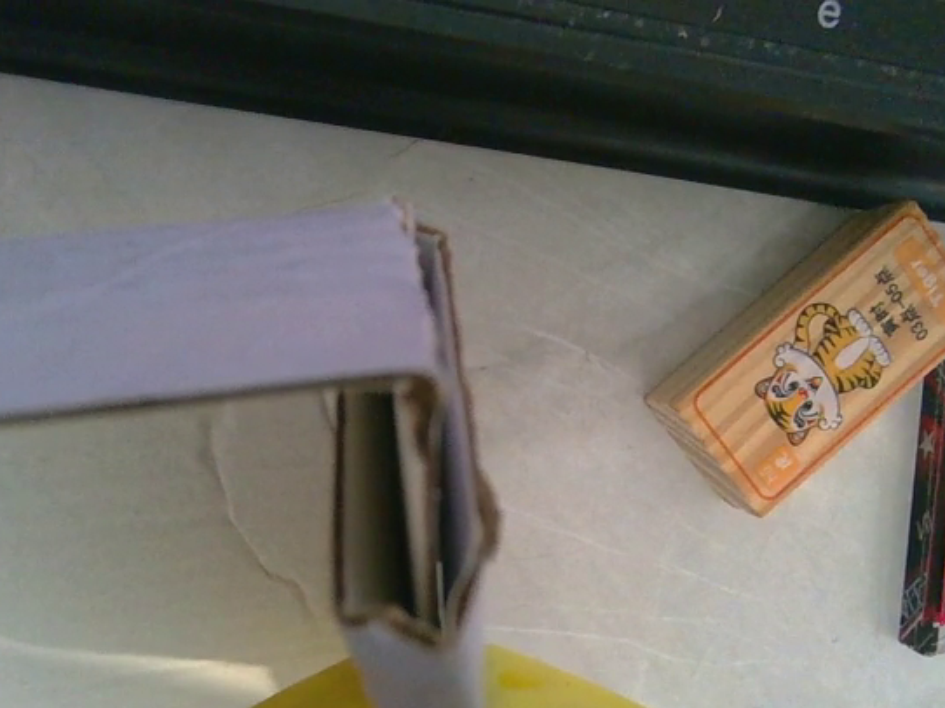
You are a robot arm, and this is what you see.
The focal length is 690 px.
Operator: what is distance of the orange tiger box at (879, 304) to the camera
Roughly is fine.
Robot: The camera is 13 cm from the orange tiger box at (879, 304).
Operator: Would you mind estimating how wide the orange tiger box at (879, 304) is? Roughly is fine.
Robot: Around 3 cm, I'd say.
